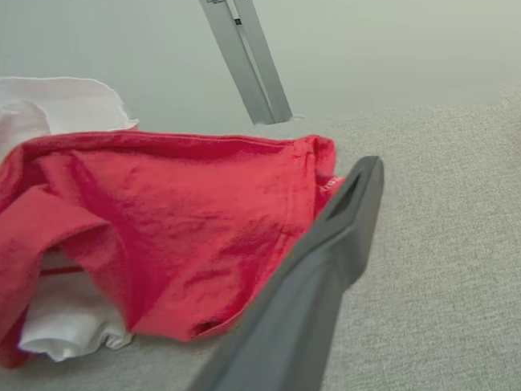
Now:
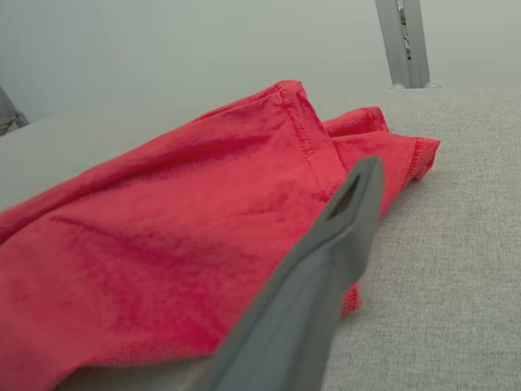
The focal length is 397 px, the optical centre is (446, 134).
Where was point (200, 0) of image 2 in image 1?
[14, 64]
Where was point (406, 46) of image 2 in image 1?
[260, 84]
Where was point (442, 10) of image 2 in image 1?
[290, 45]
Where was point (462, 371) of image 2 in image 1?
hidden
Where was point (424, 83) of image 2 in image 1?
[287, 118]
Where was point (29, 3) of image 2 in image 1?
out of view
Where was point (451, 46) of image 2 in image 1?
[306, 79]
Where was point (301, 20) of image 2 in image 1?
[138, 72]
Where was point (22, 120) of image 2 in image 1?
out of view
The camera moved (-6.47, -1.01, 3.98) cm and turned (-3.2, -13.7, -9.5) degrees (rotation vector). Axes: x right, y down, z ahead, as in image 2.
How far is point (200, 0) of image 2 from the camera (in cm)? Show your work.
Same point in image 1: (14, 64)
Lens distortion: too large to triangulate
Estimated depth ≈ 73.2 cm
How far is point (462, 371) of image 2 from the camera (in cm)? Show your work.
Same point in image 1: hidden, so can't triangulate
Estimated depth ≈ 17.9 cm
